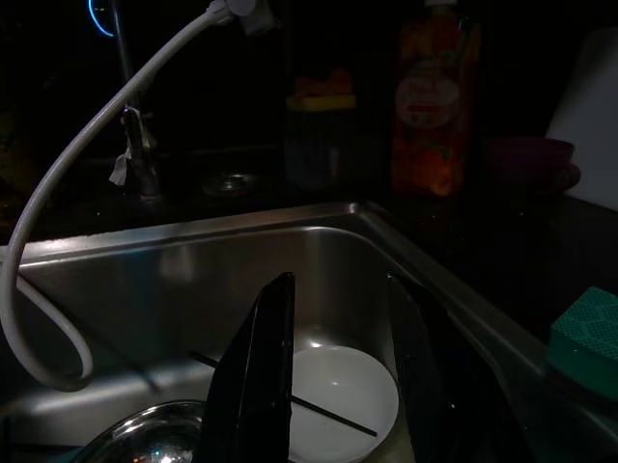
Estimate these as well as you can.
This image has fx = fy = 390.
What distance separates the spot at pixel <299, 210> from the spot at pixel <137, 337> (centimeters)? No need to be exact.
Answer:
25 centimeters.
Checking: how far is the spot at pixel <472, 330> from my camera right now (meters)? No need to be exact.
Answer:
0.30 meters.
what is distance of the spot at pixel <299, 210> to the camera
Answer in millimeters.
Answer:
501 millimeters.
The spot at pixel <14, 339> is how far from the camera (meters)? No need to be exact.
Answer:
0.30 meters.
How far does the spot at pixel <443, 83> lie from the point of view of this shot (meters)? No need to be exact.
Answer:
0.43 meters.
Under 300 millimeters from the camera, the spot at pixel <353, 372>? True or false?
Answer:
False.
